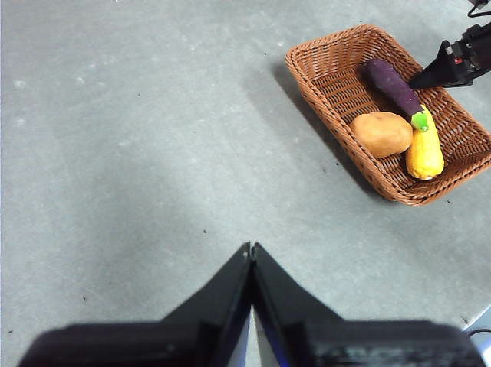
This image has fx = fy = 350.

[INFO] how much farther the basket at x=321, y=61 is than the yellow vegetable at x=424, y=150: 8.9 cm
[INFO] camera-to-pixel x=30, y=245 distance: 39.3 cm
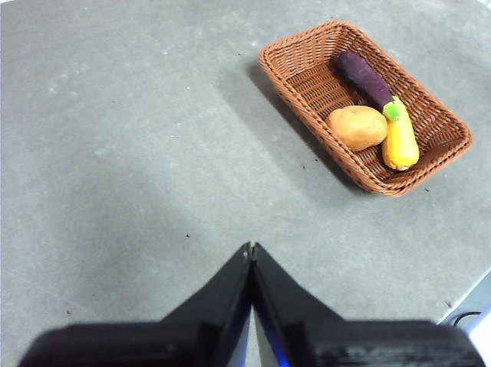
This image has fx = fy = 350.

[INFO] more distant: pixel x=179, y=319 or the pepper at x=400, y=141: the pepper at x=400, y=141
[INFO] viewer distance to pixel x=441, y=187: 52.0 cm
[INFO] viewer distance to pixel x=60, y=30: 57.8 cm
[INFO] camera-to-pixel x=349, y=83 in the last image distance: 58.6 cm
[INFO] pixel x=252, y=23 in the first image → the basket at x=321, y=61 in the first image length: 16.9 cm
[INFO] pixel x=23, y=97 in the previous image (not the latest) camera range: 49.3 cm
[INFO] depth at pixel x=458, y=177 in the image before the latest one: 44.8 cm
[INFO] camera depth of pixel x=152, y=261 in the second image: 40.6 cm
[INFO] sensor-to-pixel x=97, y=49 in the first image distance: 55.8 cm
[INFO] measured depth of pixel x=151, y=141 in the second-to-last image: 48.5 cm
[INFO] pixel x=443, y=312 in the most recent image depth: 42.3 cm
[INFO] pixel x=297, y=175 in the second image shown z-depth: 49.3 cm
